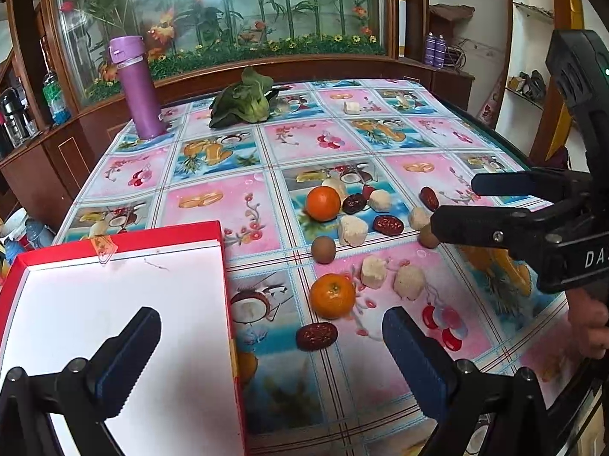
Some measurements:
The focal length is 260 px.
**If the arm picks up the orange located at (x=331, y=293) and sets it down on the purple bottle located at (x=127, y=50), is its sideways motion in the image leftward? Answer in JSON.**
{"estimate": "yes"}

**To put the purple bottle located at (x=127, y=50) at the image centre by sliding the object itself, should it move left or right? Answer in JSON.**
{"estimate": "right"}

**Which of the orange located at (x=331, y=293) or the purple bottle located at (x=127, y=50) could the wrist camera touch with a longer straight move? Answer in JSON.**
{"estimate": "the purple bottle"}

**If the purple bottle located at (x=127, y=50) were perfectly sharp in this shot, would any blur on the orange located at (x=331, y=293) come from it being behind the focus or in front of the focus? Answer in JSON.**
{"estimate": "in front of the focus"}

